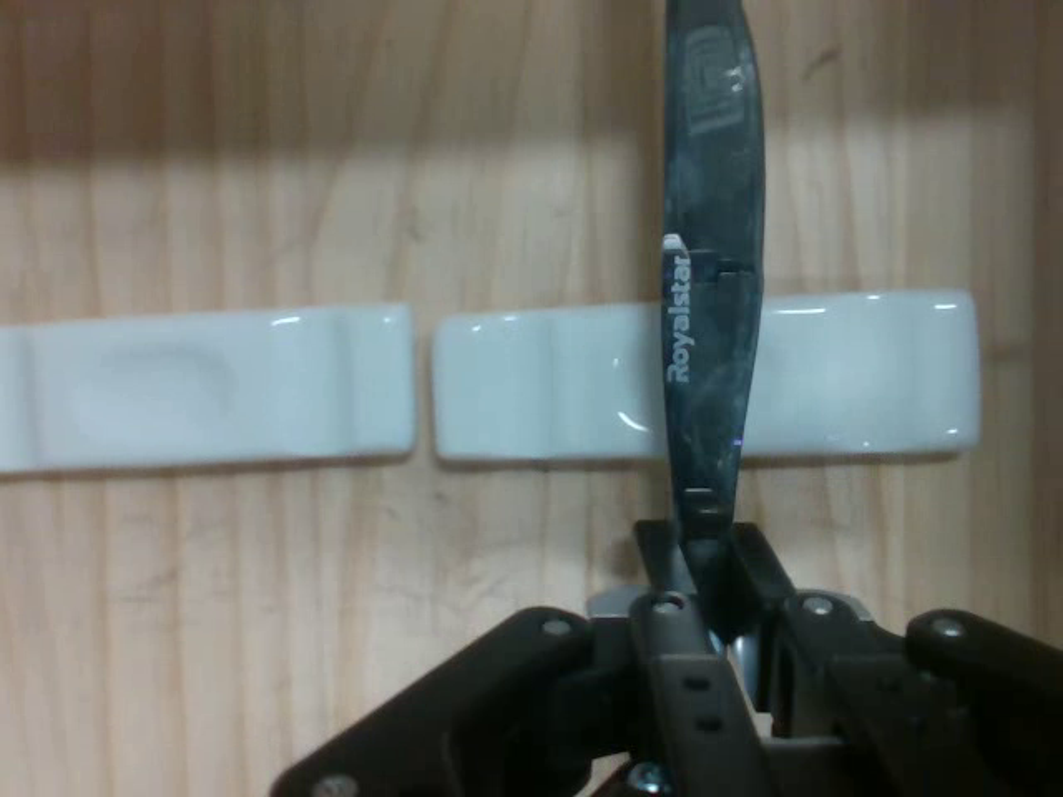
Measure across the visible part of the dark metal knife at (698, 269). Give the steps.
Physical size ≈ 1.8 cm
Endpoints: (661, 269), (761, 271)
Size in the image = √((761 - 661)² + (271 - 269)²) = 100 px
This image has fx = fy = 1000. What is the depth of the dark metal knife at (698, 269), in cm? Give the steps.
Depth = focal length · physical size / size in the image = 1000 · 1.8 / 100 = 18.0 cm
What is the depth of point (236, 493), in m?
0.245
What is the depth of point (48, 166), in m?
0.247
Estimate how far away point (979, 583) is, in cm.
22.5
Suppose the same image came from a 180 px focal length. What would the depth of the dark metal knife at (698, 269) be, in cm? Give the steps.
Depth = focal length · physical size / size in the image = 180 · 1.8 / 100 = 3.2 cm
